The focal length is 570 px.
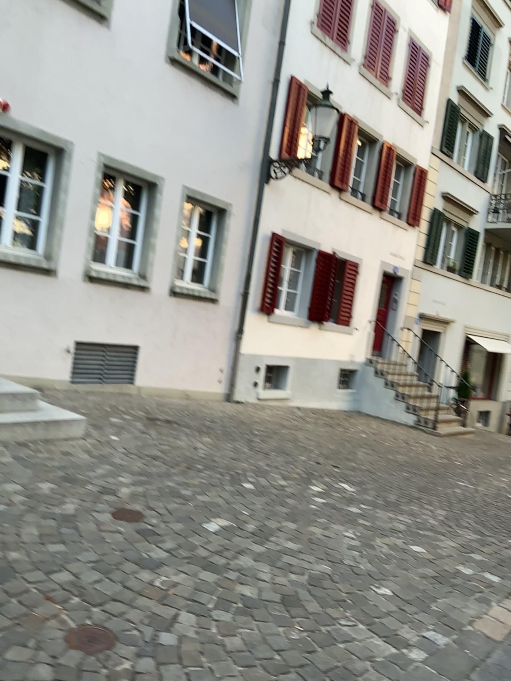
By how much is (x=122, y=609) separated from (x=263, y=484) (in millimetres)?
2336

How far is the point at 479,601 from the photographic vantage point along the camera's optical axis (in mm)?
3133

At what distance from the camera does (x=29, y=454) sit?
393 centimetres

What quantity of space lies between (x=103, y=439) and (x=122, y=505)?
58.9 inches

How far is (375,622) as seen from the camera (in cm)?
263

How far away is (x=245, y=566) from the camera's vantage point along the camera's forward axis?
293 centimetres

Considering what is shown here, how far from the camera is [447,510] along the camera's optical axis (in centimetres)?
486

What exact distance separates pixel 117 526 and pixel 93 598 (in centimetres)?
76

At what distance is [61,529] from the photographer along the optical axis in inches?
114

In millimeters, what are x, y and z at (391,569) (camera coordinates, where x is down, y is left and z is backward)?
(1370, -792, -3303)

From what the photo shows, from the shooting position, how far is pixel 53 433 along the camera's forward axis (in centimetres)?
456

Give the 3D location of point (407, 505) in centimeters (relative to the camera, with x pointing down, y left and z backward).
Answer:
(145, -128, -478)

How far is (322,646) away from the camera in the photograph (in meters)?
2.34

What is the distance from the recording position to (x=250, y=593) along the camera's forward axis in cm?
265

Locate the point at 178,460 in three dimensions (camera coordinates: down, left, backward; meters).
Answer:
(1.06, 0.63, -4.73)
